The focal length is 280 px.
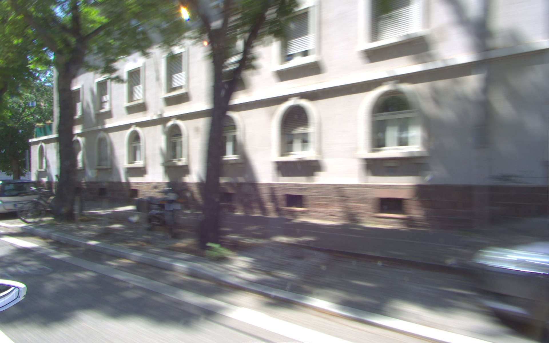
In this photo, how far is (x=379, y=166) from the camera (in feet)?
25.9

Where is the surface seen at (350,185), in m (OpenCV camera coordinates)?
(2.24, 0.24, 8.25)

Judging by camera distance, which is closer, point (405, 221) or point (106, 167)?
point (405, 221)

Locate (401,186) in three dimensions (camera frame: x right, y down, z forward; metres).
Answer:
(3.41, 0.26, 7.54)

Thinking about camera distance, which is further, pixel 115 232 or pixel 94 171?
pixel 94 171

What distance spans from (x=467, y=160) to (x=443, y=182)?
0.72m

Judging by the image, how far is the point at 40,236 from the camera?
7.37 m

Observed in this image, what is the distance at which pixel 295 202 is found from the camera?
9375mm

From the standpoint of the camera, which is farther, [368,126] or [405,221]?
[368,126]

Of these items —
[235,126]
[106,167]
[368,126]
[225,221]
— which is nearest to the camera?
[368,126]

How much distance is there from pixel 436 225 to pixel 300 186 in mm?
3915

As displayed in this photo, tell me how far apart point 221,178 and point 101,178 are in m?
13.7

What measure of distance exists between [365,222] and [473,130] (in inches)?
135

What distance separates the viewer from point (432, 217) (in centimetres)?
713

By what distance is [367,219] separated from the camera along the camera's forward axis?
799 centimetres

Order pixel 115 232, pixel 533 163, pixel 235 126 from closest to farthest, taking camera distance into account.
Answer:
pixel 533 163
pixel 115 232
pixel 235 126

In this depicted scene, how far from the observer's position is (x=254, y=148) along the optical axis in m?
10.2

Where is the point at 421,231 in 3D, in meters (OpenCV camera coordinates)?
(3.63, 1.31, 6.97)

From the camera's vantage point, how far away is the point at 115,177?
1515 centimetres

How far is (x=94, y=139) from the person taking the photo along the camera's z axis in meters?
16.4

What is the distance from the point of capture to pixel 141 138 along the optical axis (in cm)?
1427

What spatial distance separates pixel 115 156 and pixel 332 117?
1230cm

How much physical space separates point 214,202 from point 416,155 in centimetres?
533
